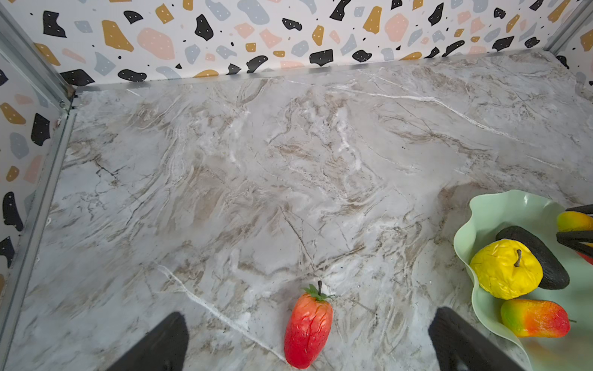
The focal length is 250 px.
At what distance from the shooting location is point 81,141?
17.28 inches

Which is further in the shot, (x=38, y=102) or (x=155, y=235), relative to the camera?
(x=38, y=102)

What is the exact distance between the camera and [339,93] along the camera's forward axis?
52.0 centimetres

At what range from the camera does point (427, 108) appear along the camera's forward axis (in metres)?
0.51

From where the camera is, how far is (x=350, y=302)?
1.084 ft

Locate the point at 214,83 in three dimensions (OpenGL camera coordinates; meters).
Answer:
(-0.166, 0.193, -0.519)

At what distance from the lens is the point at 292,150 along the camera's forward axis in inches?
17.52

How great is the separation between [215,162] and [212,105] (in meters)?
0.13

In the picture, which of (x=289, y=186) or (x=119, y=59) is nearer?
(x=289, y=186)

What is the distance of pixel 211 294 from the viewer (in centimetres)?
33.2

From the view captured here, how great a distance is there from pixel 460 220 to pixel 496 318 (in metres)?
0.13

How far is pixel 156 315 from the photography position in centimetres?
31.9

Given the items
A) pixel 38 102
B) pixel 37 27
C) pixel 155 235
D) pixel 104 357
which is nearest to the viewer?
pixel 104 357

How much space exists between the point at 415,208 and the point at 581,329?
0.24m

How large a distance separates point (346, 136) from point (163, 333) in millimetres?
427

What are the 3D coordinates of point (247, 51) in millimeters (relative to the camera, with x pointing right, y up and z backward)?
(-102, 261, -529)

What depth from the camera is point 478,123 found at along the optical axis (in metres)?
0.49

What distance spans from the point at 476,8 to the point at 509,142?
306mm

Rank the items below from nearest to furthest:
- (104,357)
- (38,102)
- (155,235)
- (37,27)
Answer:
1. (104,357)
2. (155,235)
3. (37,27)
4. (38,102)

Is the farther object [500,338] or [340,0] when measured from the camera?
[340,0]

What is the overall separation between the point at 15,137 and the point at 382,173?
602 mm

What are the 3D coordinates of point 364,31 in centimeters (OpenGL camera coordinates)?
(15.1, 31.7, -54.2)

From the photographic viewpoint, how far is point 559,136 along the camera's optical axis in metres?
0.49
